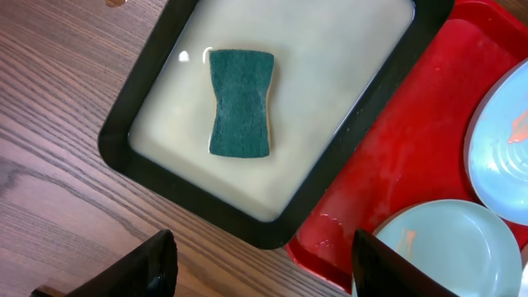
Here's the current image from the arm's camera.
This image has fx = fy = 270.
### sideways offset the small black-rimmed tray near <347, 44> vs gripper
Close to 7.6 centimetres to the right.

### Would the small black-rimmed tray near <347, 44> remain out ahead of the end effector after it moves 30 centimetres forward? Yes or no?
no

### distance camera the sponge near <241, 67>
Its depth is about 21.8 centimetres.

### Am I to the right of the sponge near <241, 67>, meaning I should slide left? Yes or no?
yes

### up or down in the cam view to aim at the small black-rimmed tray near <347, 44>
Move up in the image.

